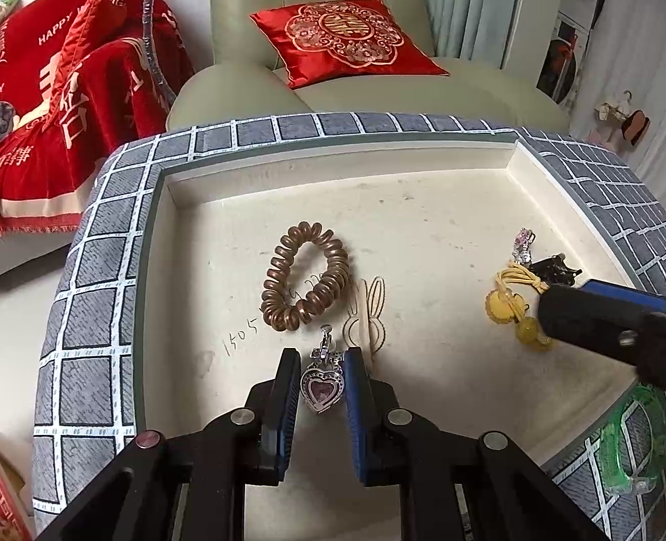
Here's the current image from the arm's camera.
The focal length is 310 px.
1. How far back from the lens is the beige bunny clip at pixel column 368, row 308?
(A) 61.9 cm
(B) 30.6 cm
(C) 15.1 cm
(C)
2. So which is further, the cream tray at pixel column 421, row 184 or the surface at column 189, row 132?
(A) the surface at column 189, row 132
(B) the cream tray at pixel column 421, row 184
(A)
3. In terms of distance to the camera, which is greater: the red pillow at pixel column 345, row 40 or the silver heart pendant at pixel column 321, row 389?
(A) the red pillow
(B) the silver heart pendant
(A)
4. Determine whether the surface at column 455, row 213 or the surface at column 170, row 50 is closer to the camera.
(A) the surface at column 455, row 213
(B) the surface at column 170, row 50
(A)
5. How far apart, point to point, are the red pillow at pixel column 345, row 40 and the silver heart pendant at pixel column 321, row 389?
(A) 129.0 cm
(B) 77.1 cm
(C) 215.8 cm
(B)
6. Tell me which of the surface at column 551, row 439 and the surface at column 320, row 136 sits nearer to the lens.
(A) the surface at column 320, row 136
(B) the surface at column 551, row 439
(B)
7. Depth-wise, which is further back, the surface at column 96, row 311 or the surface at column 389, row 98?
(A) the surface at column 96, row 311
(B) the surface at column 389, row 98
(B)
